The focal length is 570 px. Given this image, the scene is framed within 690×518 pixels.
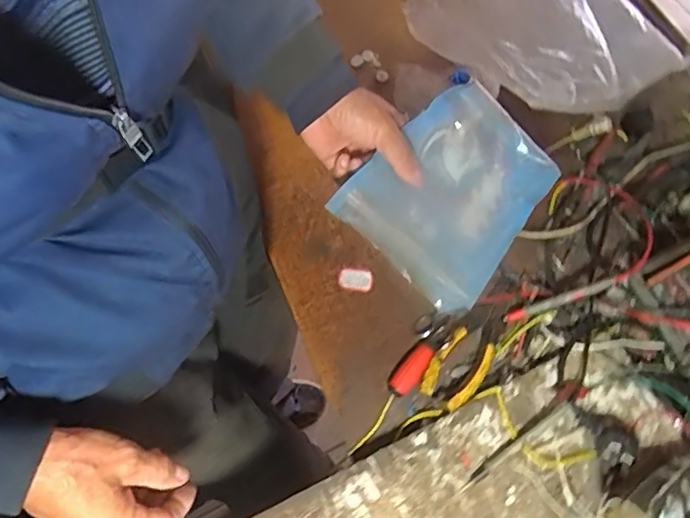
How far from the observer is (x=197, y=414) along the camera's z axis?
59.0 centimetres

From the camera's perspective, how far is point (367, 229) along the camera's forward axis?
19.72 inches

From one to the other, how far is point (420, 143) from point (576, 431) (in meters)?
0.317

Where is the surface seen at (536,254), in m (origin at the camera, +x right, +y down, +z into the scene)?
(0.223, -0.005, 0.661)

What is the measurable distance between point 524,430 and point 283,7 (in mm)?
442

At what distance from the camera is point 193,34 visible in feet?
1.619

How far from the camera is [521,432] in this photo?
54.5cm

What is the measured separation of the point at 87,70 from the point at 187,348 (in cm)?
33.0

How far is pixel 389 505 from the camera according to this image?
1.712ft

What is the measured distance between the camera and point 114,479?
0.412 m

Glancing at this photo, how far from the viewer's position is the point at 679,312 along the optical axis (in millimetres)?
554

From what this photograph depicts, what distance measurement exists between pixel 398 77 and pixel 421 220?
31.6 cm

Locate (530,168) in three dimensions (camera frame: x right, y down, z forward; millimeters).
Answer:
(187, -91, 571)

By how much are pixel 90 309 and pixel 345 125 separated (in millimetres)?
258

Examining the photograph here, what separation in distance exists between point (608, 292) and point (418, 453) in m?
0.273

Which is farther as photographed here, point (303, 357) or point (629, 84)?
point (303, 357)

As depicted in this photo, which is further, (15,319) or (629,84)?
(629,84)

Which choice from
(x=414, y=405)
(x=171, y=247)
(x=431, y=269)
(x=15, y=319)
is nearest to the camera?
(x=15, y=319)

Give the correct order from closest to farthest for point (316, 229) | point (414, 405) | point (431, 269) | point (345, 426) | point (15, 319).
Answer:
point (15, 319) < point (431, 269) < point (414, 405) < point (316, 229) < point (345, 426)

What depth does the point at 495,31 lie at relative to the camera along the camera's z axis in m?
0.675

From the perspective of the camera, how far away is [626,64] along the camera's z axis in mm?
692

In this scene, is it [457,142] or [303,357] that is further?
[303,357]

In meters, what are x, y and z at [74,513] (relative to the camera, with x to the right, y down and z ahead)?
(-0.183, 0.173, 0.396)
